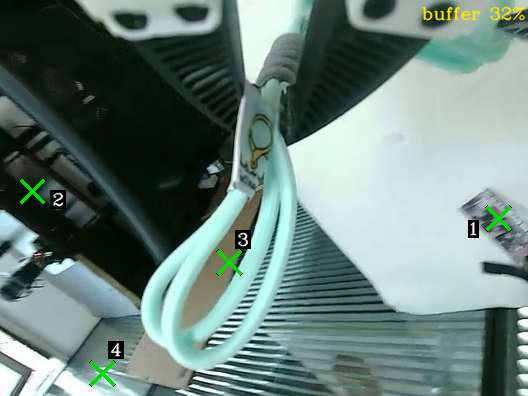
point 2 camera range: 1169 millimetres.
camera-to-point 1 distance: 469 millimetres.
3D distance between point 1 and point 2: 1228 millimetres.
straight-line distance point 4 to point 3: 627 millimetres.
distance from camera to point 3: 1118 millimetres.
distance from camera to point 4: 1282 millimetres.
